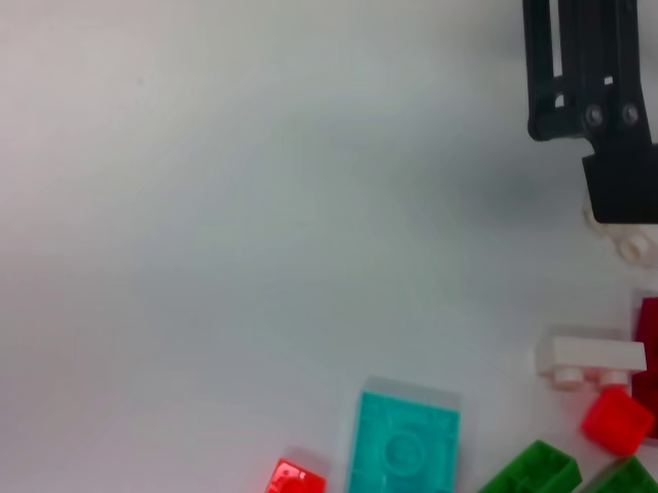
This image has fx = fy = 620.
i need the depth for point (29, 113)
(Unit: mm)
The depth at point (29, 113) is 223 mm.
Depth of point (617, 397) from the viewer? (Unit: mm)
Seen from the camera, point (617, 397) lies at a depth of 198 mm.
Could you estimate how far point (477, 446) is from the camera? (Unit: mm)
The z-distance from the camera to point (477, 446) is 197 mm.
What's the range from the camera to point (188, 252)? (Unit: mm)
Along the camera's viewing axis, point (188, 252) is 210 mm out.
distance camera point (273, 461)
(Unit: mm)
Point (273, 461) is at a depth of 187 mm.
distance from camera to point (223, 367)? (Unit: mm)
In camera coordinates, point (223, 367) has a depth of 196 mm.
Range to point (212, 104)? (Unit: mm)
Measured from the camera, point (212, 104) is 235 mm away.
